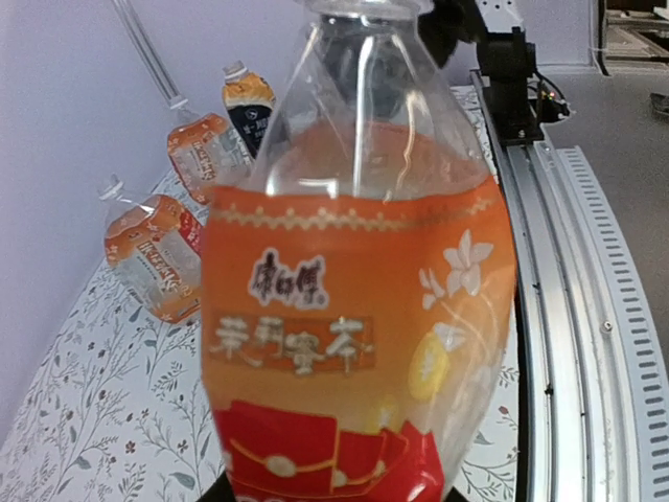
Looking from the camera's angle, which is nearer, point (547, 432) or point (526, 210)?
point (547, 432)

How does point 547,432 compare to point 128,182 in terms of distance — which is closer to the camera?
point 547,432

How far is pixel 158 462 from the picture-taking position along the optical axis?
0.958 ft

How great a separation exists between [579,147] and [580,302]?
26.1 centimetres

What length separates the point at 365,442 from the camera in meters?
0.042

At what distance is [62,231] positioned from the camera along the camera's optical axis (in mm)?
555

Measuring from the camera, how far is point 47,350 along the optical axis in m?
0.481

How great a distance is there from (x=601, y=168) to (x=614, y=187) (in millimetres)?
40

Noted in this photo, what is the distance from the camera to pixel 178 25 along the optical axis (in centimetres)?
70.0

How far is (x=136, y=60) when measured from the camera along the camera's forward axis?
2.379 ft

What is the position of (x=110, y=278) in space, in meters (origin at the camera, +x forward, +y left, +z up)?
(0.557, 0.398, -0.058)

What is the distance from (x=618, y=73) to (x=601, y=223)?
1.568 feet

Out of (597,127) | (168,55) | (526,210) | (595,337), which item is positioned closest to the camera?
(595,337)

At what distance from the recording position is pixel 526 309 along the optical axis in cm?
29.1

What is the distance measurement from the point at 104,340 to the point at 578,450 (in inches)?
23.09

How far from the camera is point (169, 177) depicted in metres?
0.768

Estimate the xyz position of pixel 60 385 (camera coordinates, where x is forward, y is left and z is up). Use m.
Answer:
(0.412, 0.419, -0.214)

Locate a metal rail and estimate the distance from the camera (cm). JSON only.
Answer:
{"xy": [585, 314], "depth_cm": 26.2}

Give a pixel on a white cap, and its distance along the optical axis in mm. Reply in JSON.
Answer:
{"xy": [111, 190], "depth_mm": 313}
